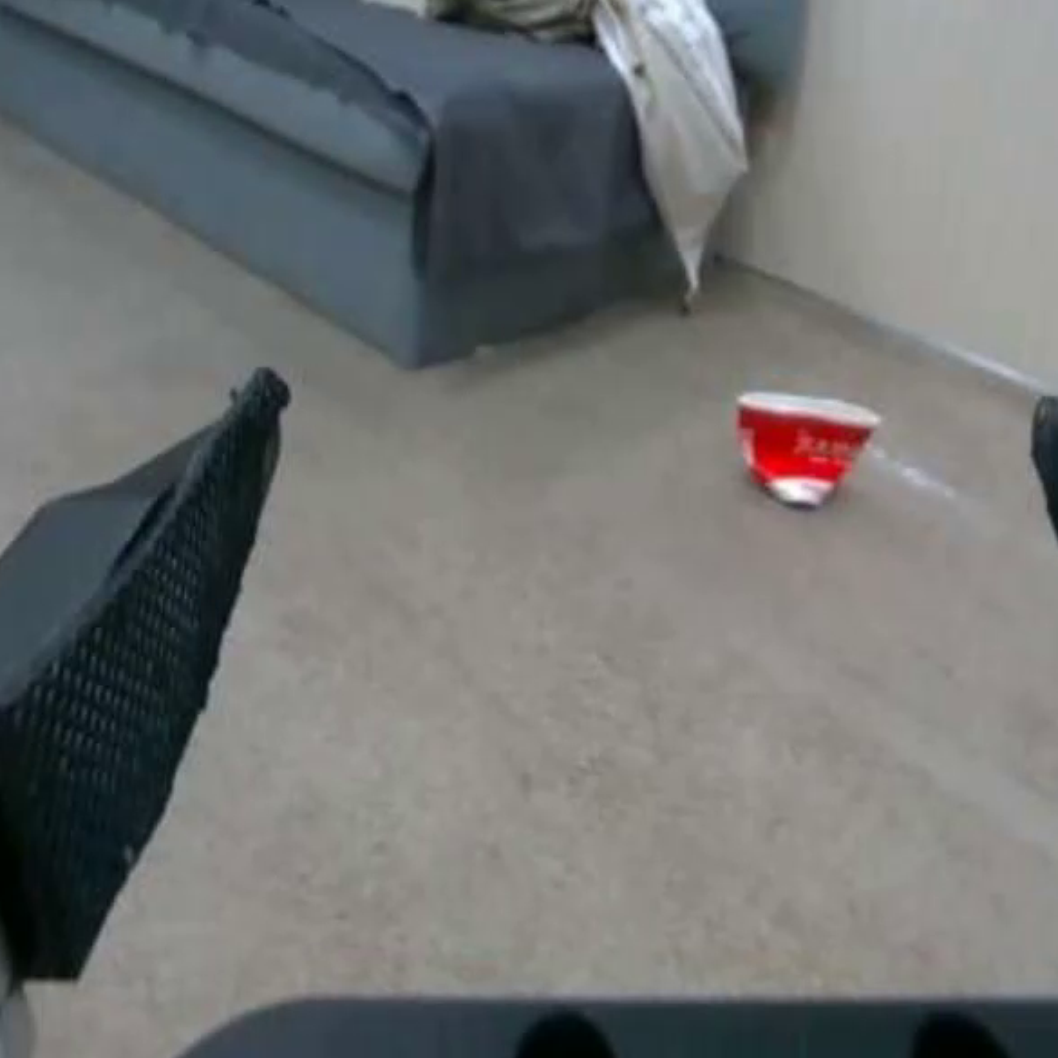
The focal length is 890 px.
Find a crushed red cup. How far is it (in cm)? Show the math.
Position in the image: (805, 445)
Endpoints: (741, 445), (858, 457)
Size in the image = sqrt((858 - 741)^2 + (457 - 445)^2) = 118 px
Physical size: about 12.7 cm
Depth = focal length * physical size / size in the image = 890 * 12.7 / 118 = 95.8 cm
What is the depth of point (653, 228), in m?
1.308
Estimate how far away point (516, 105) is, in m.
1.029
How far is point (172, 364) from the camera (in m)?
1.029
